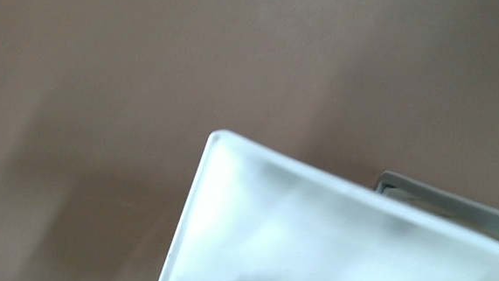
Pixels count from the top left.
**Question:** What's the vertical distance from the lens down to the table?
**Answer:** Around 15.7 inches.

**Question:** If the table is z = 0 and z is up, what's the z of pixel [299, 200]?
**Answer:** Around 8.2 inches.

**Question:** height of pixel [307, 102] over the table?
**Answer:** Around 0.0 inches.

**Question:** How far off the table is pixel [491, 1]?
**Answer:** Around 0.0 inches.

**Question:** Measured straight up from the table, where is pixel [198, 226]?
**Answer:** Around 8.2 inches.

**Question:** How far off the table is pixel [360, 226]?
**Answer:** Around 8.3 inches.

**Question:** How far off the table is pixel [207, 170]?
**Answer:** Around 8.3 inches.

